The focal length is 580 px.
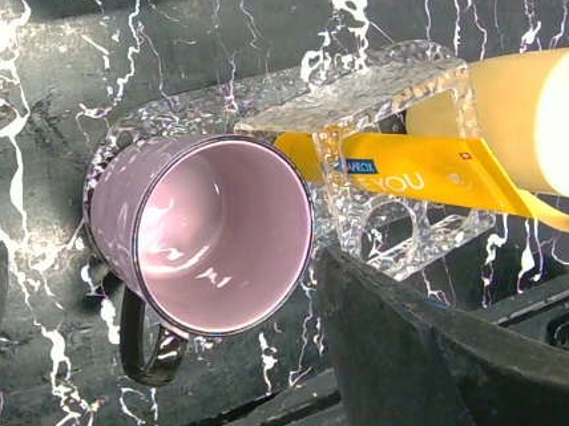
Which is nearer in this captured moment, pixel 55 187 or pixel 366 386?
pixel 366 386

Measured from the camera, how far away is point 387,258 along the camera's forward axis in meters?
0.334

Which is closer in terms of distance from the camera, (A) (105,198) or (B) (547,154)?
(A) (105,198)

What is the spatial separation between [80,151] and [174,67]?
7.3 cm

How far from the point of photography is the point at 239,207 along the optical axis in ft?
1.018

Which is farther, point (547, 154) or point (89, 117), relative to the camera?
point (547, 154)

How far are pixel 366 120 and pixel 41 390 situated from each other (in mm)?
226

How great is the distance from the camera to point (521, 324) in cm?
51.6

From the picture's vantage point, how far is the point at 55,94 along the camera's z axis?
0.934ft

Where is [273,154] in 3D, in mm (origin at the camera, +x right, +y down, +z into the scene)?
(-6, -26, 257)

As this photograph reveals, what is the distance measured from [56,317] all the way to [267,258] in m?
0.123

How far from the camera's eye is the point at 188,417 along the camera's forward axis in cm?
35.9

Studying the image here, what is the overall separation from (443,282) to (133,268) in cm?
29.1

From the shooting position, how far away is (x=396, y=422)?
0.344 ft

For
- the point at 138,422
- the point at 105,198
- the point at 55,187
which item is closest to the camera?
the point at 105,198

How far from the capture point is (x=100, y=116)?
299 mm

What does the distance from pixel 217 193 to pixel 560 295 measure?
1.152 ft

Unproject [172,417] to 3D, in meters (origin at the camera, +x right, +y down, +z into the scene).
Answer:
(-0.070, 0.126, 0.353)

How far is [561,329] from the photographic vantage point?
0.537 metres

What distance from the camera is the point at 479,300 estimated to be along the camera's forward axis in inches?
19.05

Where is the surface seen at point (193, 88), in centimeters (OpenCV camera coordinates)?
(-5.3, -7.2, 32.7)

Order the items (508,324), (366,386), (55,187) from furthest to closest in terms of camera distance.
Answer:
(508,324) > (55,187) > (366,386)
